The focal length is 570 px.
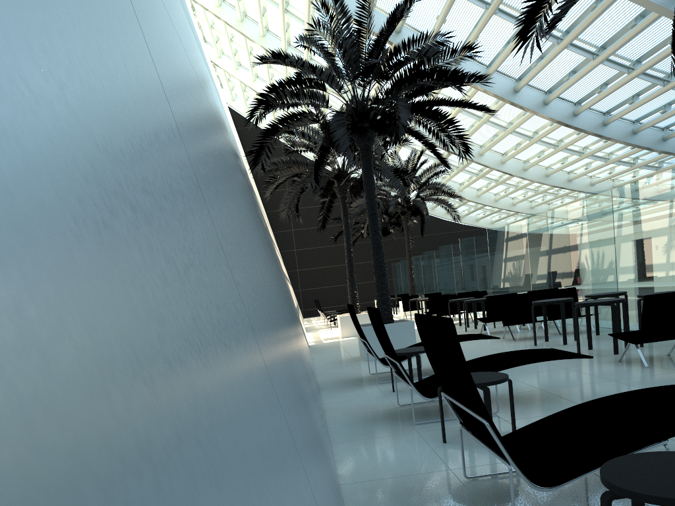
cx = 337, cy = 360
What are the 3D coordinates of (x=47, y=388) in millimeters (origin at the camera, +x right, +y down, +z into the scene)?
(-192, 19, 381)

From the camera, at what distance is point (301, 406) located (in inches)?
117

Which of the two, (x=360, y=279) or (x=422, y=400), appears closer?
(x=422, y=400)

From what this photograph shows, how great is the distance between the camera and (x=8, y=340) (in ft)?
1.16

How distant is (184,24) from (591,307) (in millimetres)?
9383

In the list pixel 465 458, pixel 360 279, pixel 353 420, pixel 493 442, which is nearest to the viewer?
pixel 493 442

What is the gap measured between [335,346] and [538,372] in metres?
7.44

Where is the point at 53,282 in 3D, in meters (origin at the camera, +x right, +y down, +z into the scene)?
(-0.22, -0.06, 0.45)

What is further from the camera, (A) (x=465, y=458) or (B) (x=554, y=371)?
(B) (x=554, y=371)

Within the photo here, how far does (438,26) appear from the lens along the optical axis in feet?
49.7

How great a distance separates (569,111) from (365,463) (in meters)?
16.3

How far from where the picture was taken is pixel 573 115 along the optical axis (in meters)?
17.0

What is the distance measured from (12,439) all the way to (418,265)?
28.1 m

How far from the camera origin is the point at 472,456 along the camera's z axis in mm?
4343

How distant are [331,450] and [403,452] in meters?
0.66

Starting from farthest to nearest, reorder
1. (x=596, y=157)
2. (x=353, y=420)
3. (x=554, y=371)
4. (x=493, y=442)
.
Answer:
(x=596, y=157)
(x=554, y=371)
(x=353, y=420)
(x=493, y=442)

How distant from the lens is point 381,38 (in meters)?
9.88

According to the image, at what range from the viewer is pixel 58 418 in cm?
38

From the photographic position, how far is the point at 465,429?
12.0ft

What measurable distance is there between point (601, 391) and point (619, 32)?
11.2m

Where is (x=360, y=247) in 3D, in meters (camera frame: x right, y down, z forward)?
(1.41, -6.96, 35.55)

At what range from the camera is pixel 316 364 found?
36.8 feet

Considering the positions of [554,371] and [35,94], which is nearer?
[35,94]
